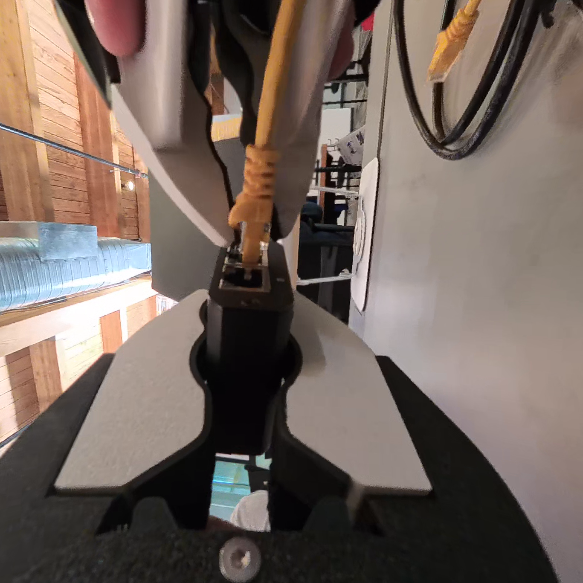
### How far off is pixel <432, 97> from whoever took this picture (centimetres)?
28.6 centimetres

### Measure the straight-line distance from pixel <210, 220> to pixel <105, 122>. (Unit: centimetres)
483.3 centimetres

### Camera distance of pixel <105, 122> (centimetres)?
394.9 centimetres

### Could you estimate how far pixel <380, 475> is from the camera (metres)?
0.064 metres

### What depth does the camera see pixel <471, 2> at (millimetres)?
190 millimetres

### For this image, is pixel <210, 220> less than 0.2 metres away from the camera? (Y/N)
Y

